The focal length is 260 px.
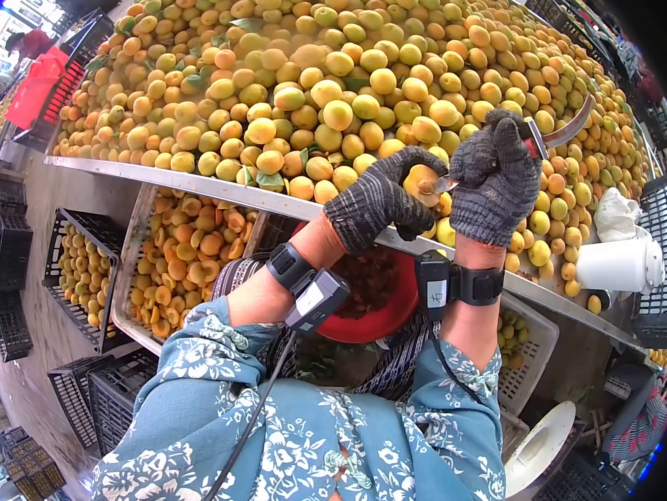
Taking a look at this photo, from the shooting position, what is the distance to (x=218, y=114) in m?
0.362

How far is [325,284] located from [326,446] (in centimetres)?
15.0

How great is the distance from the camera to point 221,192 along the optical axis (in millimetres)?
333

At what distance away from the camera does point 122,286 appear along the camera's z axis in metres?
0.517

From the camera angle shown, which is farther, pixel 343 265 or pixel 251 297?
pixel 343 265

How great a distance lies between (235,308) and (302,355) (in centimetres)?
55.7

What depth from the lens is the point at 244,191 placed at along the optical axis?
0.334m

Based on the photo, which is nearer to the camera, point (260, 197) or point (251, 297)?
point (251, 297)

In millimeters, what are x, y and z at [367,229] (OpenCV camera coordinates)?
(33, -20, 250)

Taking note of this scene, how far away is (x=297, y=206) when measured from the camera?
335mm

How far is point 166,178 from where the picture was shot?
1.100 feet

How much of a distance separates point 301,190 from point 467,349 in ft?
0.956

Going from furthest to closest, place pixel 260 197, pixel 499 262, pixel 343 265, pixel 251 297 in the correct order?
pixel 343 265 > pixel 260 197 > pixel 251 297 > pixel 499 262

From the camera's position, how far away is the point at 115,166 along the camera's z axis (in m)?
0.334

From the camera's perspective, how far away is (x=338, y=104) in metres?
0.325

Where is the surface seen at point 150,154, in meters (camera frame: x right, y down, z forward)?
(-0.321, -0.180, 0.355)

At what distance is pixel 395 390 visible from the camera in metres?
0.354

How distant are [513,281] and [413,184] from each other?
23.6 cm

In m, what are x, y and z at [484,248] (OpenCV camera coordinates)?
(0.138, -0.004, 0.208)

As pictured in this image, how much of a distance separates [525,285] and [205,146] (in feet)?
1.841

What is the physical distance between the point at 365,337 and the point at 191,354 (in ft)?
1.306

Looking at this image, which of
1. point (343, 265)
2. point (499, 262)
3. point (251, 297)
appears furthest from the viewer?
point (343, 265)
